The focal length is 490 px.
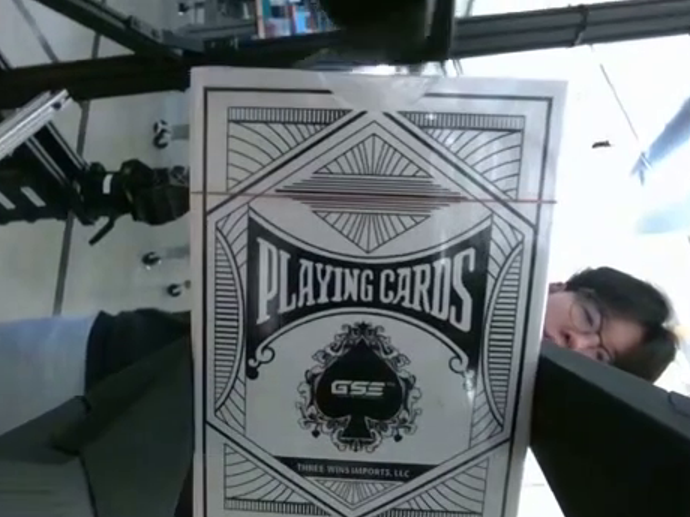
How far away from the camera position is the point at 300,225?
0.287 ft

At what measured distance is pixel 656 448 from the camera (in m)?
0.07

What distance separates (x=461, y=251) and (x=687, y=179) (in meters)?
2.60

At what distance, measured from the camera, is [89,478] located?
0.190 feet

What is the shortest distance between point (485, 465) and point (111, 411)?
7.0 cm

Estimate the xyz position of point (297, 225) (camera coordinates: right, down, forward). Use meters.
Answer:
(-0.009, -0.006, 0.087)

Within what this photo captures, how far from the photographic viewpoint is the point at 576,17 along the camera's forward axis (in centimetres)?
53.6

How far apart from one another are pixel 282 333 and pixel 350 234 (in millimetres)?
23

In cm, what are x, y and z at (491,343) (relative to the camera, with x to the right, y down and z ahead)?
(2.7, 1.6, 9.2)

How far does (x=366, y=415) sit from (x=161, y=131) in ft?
14.25

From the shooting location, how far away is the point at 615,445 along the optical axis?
75 millimetres

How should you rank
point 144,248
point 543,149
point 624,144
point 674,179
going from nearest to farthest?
point 543,149 → point 674,179 → point 624,144 → point 144,248

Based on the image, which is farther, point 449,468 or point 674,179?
point 674,179

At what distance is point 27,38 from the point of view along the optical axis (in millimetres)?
2188

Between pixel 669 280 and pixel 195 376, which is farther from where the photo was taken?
pixel 669 280

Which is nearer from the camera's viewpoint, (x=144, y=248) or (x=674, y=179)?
(x=674, y=179)

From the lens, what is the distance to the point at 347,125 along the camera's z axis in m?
0.08

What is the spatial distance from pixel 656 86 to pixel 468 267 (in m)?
3.49

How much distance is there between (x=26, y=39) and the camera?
2.17 meters

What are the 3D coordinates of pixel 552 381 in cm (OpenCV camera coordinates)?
(3.7, 2.2, 9.0)

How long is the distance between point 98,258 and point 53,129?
2.27 m

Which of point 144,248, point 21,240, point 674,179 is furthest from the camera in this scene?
point 144,248

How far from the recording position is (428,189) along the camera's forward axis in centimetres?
8.7
